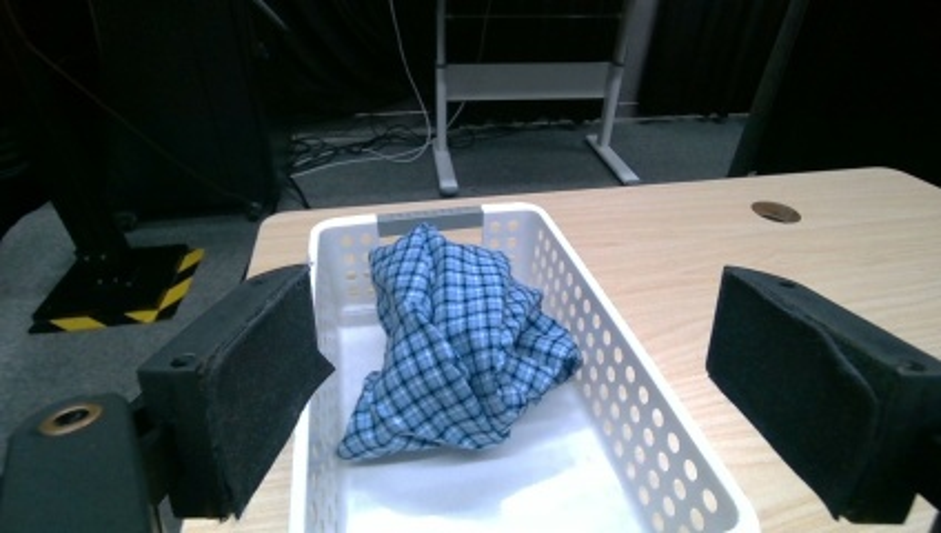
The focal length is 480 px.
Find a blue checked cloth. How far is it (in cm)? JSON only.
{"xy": [482, 354], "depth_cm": 23.5}
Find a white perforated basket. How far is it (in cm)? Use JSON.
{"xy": [606, 465], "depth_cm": 27.4}
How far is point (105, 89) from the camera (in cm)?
134.8
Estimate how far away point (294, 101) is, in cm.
216.0
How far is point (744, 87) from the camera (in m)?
2.544
